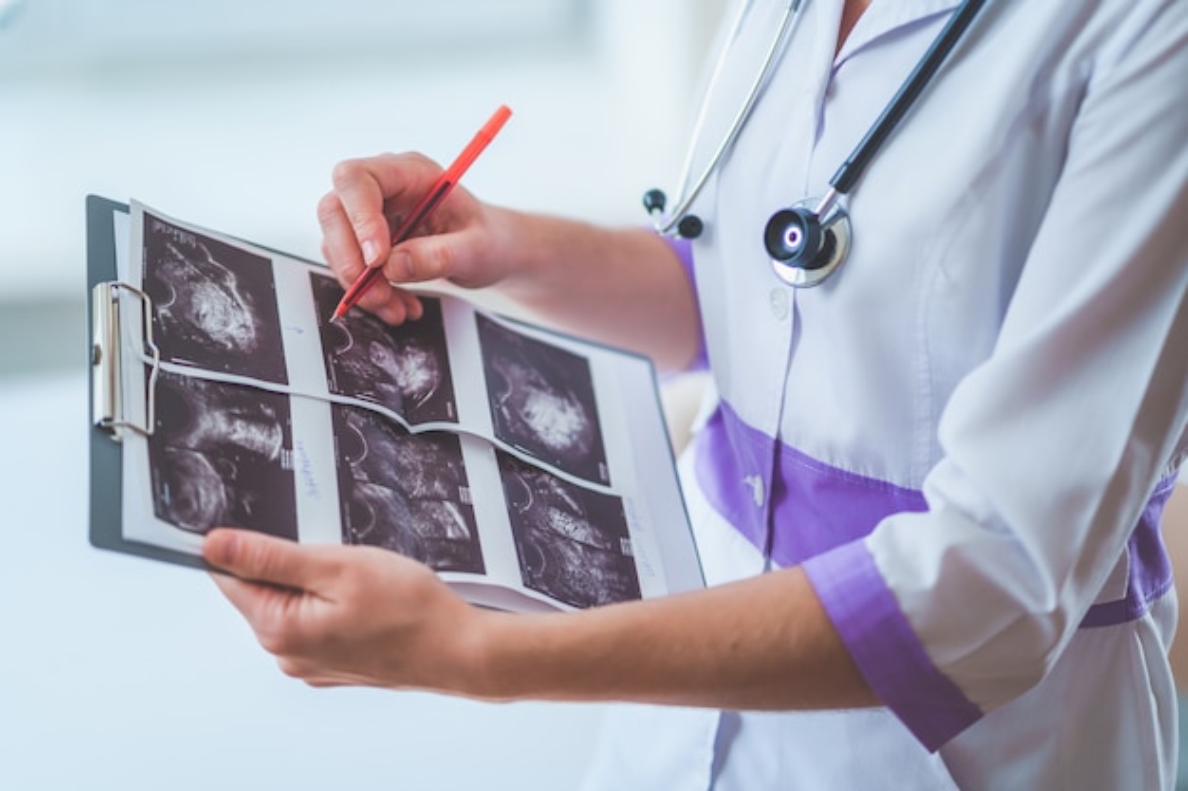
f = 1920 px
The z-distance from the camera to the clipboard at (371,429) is 969 mm.
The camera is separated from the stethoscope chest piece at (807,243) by 927 mm.
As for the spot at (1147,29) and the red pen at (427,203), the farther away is the red pen at (427,203).
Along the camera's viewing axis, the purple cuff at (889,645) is 862 mm out.
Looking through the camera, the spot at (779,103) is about 1008 mm away.
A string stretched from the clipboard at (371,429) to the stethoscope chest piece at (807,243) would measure 237 mm.
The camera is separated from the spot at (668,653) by 876 mm.
